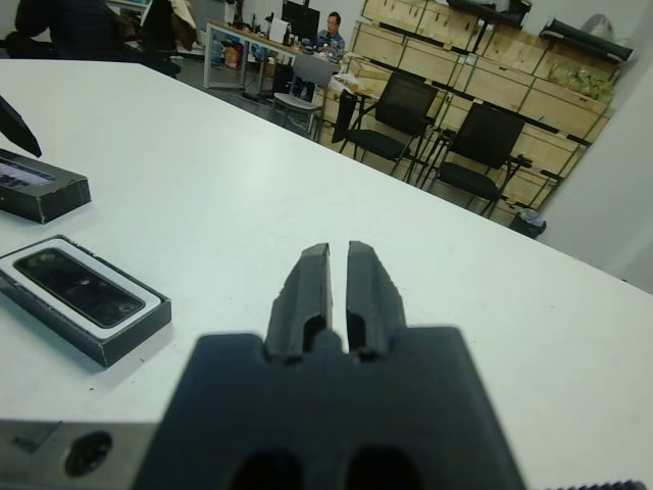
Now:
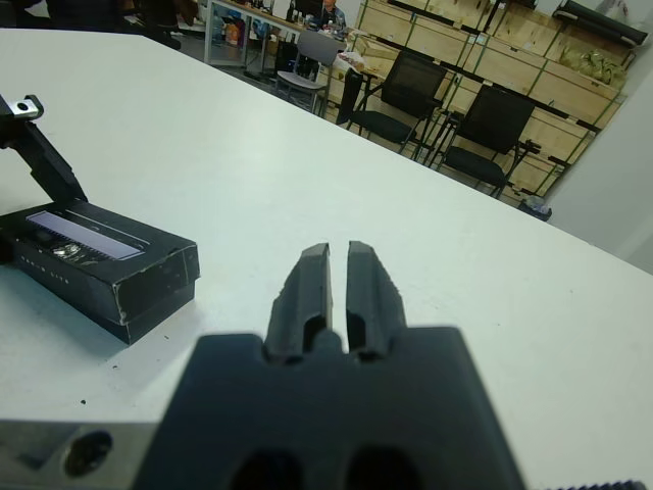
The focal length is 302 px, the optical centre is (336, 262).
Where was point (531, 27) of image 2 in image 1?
[518, 46]
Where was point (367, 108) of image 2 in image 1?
[362, 127]
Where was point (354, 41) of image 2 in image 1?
[348, 63]
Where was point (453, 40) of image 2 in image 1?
[443, 61]
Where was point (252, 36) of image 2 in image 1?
[250, 59]
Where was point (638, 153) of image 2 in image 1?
[628, 166]
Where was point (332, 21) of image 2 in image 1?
[327, 45]
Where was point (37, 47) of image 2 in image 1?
[34, 76]
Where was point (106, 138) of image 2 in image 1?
[97, 166]
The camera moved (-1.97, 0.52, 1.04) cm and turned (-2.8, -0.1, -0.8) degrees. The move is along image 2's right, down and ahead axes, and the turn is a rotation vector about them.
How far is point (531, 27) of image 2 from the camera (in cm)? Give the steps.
Same point in image 1: (518, 46)
Lens distortion: small
Corrected for the turn = (518, 46) rotated by (2.8, 0.1, 0.8) degrees = (529, 25)
Shift in x = 529 - 531 = -2 px, too small to triangulate
Depth ~ 279.7 cm
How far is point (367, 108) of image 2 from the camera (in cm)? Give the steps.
Same point in image 1: (362, 127)
Lens distortion: small
Corrected for the turn = (362, 127) rotated by (2.8, 0.1, 0.8) degrees = (365, 109)
Shift in x = 365 - 367 = -2 px, too small to triangulate
Depth ~ 318.9 cm
